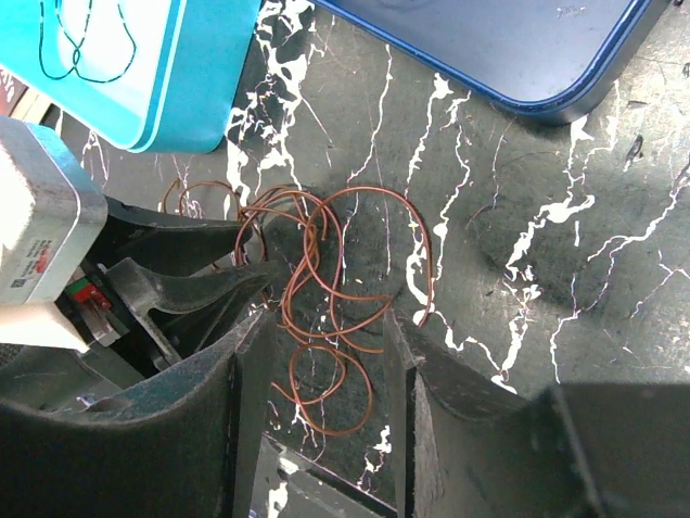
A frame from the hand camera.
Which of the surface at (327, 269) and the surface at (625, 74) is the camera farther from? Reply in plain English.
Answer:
The surface at (327, 269) is further.
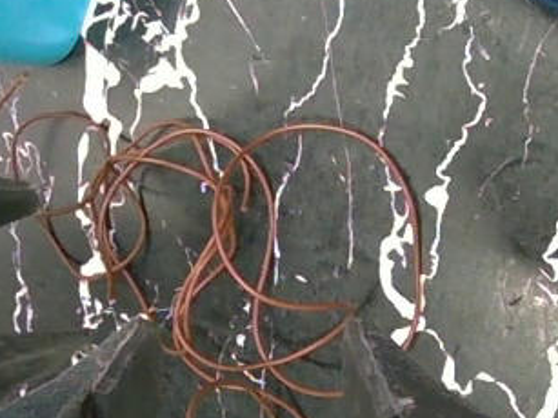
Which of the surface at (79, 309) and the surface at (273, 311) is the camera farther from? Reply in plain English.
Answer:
The surface at (79, 309) is further.
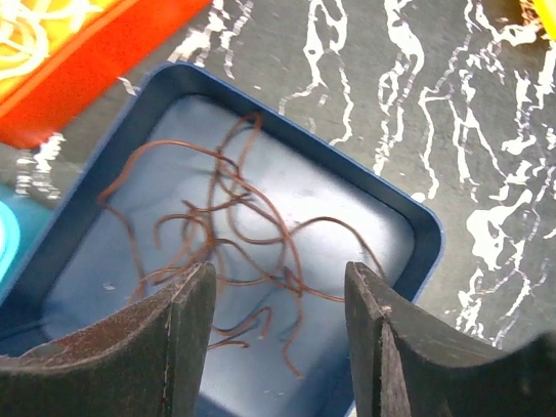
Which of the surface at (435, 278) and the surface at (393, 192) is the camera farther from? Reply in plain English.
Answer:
The surface at (435, 278) is further.
